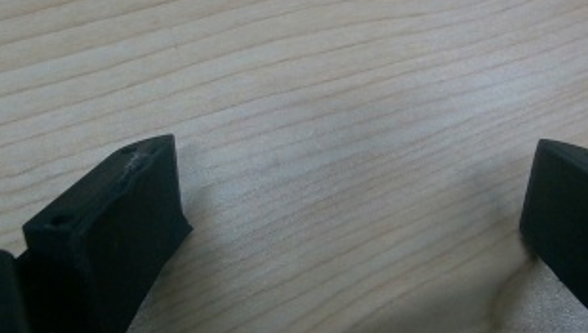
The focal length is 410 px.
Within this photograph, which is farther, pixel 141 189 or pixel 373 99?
pixel 373 99

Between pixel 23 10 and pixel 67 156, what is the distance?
0.06 meters

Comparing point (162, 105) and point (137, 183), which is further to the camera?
point (162, 105)

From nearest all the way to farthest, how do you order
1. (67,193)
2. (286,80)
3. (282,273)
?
1. (67,193)
2. (282,273)
3. (286,80)

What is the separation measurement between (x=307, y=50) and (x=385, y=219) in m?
0.06

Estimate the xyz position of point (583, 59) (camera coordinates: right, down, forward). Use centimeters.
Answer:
(8.7, -3.2, 11.8)

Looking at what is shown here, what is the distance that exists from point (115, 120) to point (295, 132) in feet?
0.17

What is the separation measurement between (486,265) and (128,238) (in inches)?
3.07

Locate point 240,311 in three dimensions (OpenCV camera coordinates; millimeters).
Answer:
(-12, 32, 95)

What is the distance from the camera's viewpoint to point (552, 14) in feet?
0.41

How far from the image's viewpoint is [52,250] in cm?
6.4

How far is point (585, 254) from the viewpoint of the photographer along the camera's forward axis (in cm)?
6.9

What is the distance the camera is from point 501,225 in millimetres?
100

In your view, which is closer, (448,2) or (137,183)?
(137,183)

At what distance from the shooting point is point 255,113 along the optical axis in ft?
0.38

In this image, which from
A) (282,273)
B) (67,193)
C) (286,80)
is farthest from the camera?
(286,80)

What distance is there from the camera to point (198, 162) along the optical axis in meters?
0.11

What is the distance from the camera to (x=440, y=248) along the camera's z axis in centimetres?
9.8

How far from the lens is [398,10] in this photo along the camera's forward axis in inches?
5.03

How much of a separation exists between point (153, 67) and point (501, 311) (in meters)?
0.11

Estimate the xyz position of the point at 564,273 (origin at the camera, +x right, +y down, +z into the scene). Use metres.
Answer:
(0.050, 0.020, 0.075)

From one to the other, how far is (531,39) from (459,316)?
87 mm

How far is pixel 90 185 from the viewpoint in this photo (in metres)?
0.07
